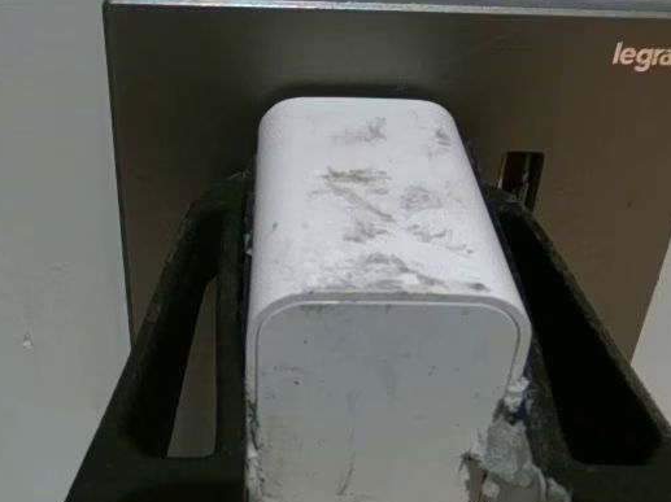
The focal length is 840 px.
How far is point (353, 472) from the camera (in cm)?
9.9
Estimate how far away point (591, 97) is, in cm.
12.0
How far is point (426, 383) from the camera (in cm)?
9.2
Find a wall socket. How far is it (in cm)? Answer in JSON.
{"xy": [419, 62], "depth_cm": 11.7}
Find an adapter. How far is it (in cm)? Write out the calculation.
Location: (380, 308)
Opposite edges: (245, 349), (526, 357)
Size in pixels = √((526 − 245)² + (357 − 349)²) = 281 px
True size ≈ 3.0 cm
Distance = focal length × true size / size in pixels = 840 × 3.0 / 281 = 9.0 cm
